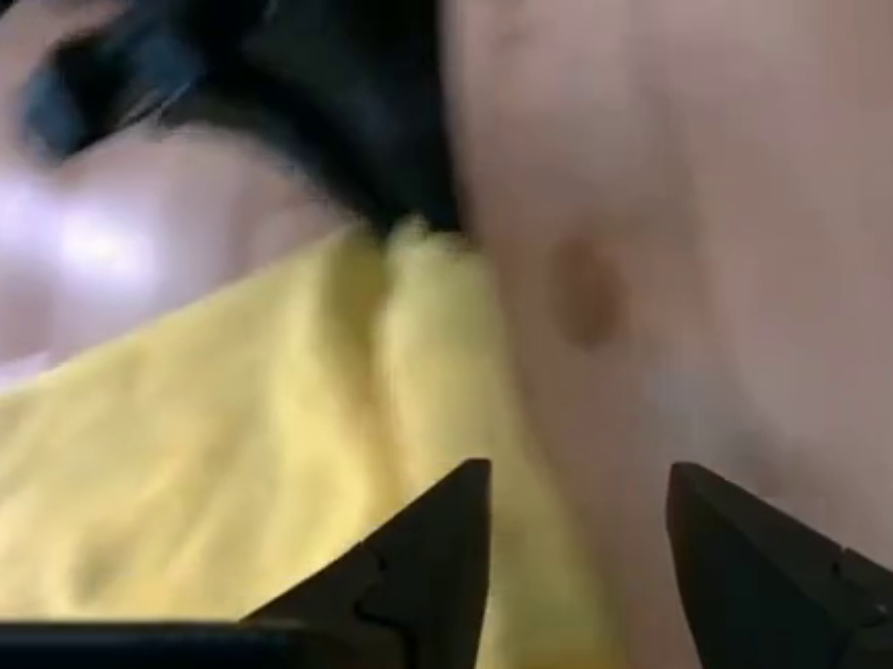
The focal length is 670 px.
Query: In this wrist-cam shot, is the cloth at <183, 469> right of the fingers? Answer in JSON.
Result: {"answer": false}
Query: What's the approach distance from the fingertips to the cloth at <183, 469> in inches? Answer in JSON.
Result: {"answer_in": 3.0}
